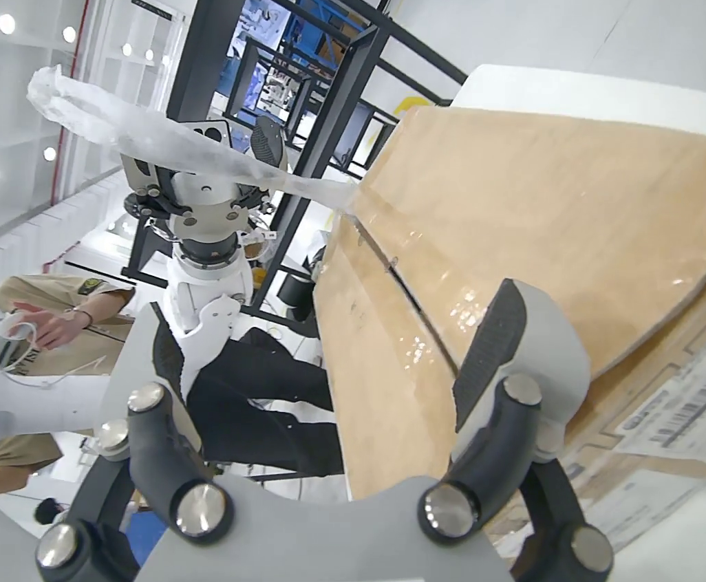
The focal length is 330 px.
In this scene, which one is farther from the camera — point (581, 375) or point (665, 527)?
point (665, 527)

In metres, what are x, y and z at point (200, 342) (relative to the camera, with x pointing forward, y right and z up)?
(0.425, -0.197, -0.069)

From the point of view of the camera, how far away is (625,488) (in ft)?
0.52

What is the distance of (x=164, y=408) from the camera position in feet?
0.24

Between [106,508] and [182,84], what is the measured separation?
29.76 inches

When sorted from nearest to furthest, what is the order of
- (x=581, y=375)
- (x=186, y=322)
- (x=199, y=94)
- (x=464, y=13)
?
(x=581, y=375) < (x=186, y=322) < (x=199, y=94) < (x=464, y=13)

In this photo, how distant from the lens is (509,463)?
6.5 cm

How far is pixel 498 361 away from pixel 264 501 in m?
0.06

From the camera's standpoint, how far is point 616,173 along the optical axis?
0.12m

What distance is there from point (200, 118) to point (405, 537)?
97.4cm

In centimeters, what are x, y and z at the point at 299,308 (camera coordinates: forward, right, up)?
(161.0, -26.7, -9.7)

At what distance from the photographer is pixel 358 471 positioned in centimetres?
21.3

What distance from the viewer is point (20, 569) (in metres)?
0.31

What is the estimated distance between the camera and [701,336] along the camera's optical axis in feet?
0.33

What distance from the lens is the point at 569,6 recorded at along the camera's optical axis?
1.19m

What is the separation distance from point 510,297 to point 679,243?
5.7 cm

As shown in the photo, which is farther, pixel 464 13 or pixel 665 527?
pixel 464 13
